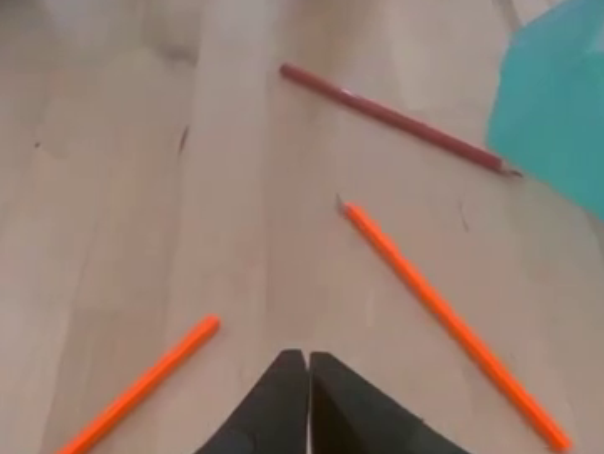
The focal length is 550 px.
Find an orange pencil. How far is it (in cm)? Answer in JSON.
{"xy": [531, 409], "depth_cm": 24.0}
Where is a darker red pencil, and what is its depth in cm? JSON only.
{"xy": [300, 76], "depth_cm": 37.8}
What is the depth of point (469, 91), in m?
0.380
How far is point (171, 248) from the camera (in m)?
0.292
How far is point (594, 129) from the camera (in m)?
0.290
